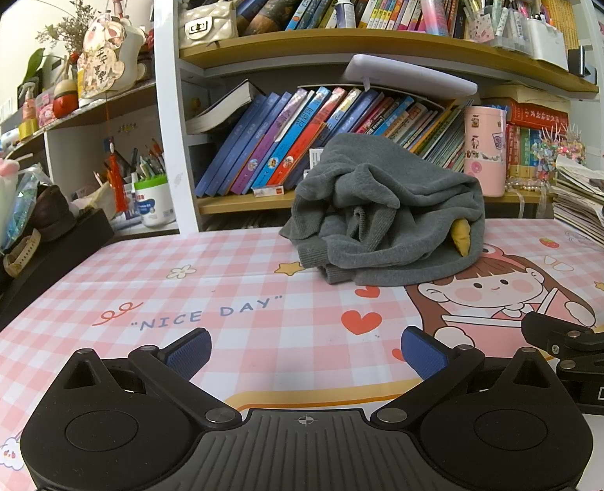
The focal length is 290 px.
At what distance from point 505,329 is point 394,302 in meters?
0.105

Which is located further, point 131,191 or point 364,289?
point 131,191

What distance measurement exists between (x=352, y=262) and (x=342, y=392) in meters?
0.126

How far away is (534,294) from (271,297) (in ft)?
0.895

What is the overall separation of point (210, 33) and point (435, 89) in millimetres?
388

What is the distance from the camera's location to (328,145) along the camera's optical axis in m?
0.406

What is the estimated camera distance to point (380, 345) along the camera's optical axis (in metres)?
0.202

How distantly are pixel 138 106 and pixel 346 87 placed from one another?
545 mm

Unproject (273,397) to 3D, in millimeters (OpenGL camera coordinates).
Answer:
(-18, -95, -165)

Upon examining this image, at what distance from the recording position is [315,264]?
27.6cm

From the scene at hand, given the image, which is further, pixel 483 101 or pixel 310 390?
pixel 483 101

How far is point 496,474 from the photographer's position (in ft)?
0.104

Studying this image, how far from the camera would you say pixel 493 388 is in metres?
0.059

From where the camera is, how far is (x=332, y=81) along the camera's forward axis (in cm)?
53.6

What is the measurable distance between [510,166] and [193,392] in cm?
74.2

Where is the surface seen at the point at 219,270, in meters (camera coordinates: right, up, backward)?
(-0.100, -0.030, -0.342)

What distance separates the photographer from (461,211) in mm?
301

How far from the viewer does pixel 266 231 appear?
1.498ft

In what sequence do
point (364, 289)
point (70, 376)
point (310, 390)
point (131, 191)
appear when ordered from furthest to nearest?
point (131, 191) → point (364, 289) → point (310, 390) → point (70, 376)

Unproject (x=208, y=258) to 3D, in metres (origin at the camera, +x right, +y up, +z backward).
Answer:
(-0.125, -0.017, -0.379)

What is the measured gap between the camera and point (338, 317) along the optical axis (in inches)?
9.43

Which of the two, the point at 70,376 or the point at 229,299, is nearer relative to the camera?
the point at 70,376

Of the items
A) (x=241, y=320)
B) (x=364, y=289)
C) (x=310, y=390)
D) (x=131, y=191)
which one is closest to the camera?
(x=310, y=390)
